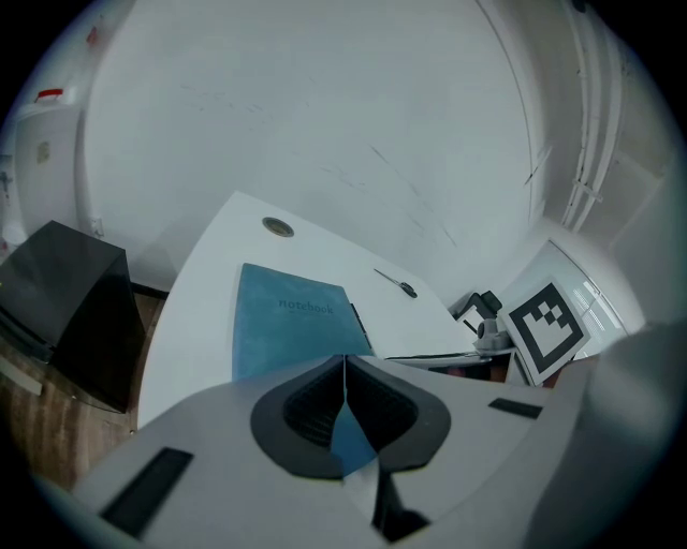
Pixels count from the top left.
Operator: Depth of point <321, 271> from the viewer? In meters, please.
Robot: 0.279 meters
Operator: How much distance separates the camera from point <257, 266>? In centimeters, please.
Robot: 17.9 centimeters
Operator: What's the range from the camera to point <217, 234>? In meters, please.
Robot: 0.187 meters
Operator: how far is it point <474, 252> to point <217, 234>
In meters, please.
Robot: 1.736 meters
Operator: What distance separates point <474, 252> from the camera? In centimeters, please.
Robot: 122.9 centimeters
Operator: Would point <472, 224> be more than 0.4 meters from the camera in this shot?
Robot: yes
